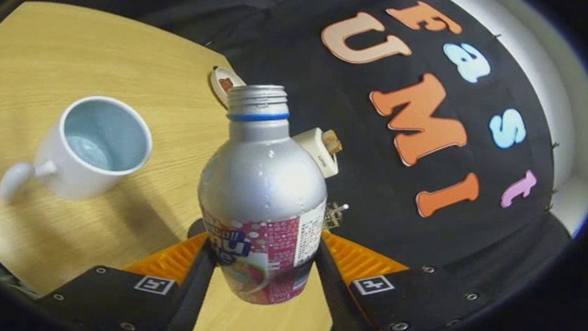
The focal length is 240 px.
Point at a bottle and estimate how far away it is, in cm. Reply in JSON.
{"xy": [261, 195], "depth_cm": 9.1}
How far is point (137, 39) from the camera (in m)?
0.38
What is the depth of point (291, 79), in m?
0.86
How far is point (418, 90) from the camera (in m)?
0.68
